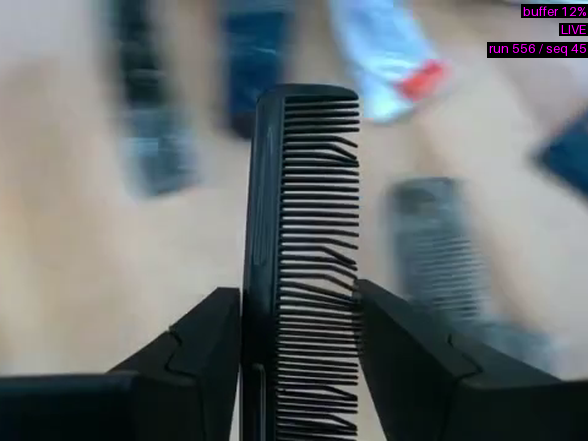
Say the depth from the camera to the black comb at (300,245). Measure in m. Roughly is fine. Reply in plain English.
The black comb at (300,245) sits 0.10 meters from the camera.

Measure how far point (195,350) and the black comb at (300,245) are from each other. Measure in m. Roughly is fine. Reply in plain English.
Point (195,350) and the black comb at (300,245) are 0.04 meters apart.

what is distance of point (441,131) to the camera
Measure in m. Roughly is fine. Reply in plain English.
In camera coordinates, point (441,131) has a depth of 0.18 meters.

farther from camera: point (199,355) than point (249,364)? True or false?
False

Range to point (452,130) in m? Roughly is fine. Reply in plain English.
Measured from the camera, point (452,130) is 0.18 meters away.

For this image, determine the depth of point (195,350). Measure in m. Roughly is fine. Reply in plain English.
The distance from the camera to point (195,350) is 0.07 meters.

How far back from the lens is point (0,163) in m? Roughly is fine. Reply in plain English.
The camera sees point (0,163) at a depth of 0.21 meters.

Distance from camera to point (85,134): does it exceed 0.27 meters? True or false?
False

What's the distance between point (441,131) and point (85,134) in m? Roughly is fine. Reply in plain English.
The distance separating point (441,131) and point (85,134) is roughly 0.18 meters.

